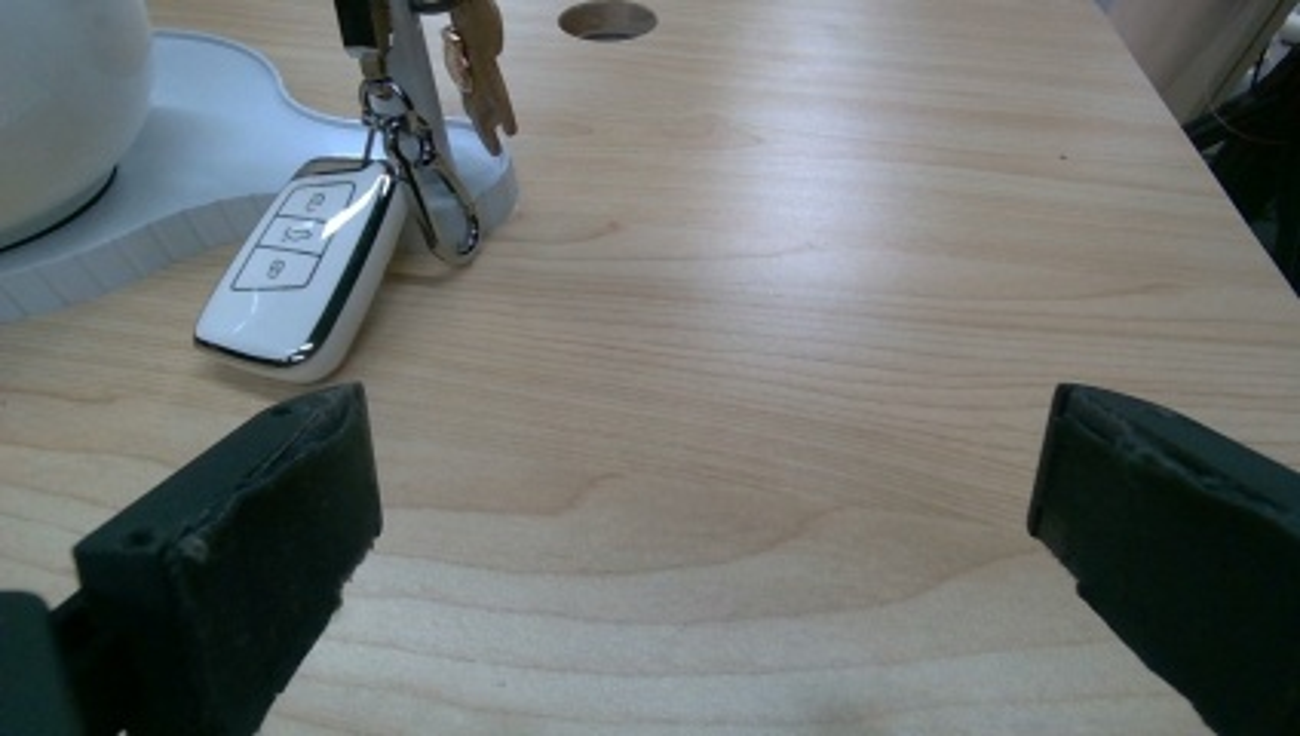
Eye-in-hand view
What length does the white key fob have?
0.064m
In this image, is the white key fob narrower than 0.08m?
yep
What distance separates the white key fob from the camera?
0.172m
